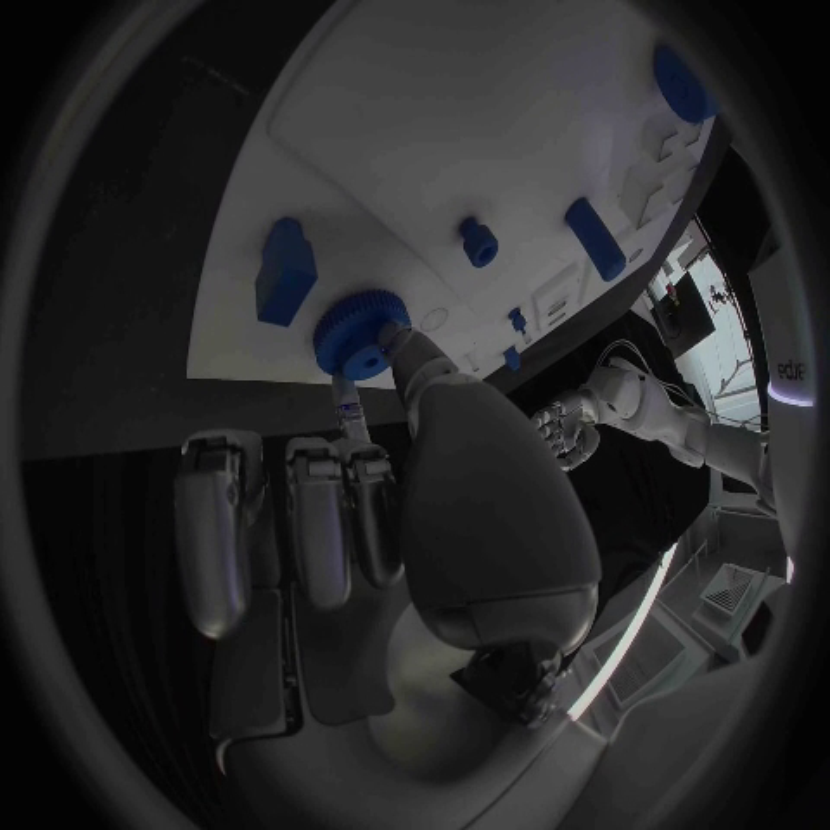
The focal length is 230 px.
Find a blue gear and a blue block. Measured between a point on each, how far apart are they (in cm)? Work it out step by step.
Blue gear: pixel (346, 336), depth ≈ 12.0 cm
Blue block: pixel (286, 275), depth ≈ 5.7 cm
Gap in the image plane ≈ 0.3 cm
Depth gap = 12.0 - 5.7 = 6.3 cm
Total distance = √(gap in the image plane² + depth gap²) = √(0.3² + 6.3²) = 6.3 cm
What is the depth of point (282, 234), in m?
0.06
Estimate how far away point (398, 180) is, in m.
0.06
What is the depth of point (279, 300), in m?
0.06
